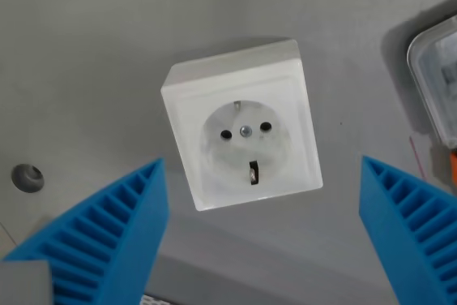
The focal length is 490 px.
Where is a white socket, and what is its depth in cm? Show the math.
Pixel: (238, 107)
Opposite edges: (226, 55), (257, 199)
Span in pixels = sqrt((257 - 226)**2 + (199 - 55)**2) = 147 px
Actual span ~ 7.0 cm
Distance from the camera = focal length * actual span / span in pixels = 490 * 7.0 / 147 = 23.3 cm
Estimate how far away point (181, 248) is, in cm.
29.2
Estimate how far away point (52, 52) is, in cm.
24.5
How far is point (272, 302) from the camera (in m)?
0.31
